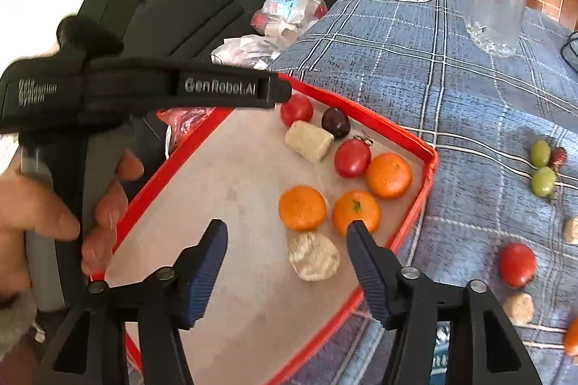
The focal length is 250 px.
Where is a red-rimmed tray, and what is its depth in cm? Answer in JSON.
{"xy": [429, 161], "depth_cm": 17.6}
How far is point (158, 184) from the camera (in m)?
0.230
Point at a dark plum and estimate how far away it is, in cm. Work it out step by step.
Pixel: (336, 122)
Edges: (324, 112), (349, 133)
Size in pixels = sqrt((349 - 324)**2 + (133 - 112)**2) = 33 px
Actual size ~ 2.9 cm
Distance from the camera = focal length * actual size / size in pixels = 250 * 2.9 / 33 = 22.0 cm
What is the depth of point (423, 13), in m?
0.310
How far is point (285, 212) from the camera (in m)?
0.177
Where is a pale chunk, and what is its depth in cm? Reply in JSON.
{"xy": [313, 256], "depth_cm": 15.6}
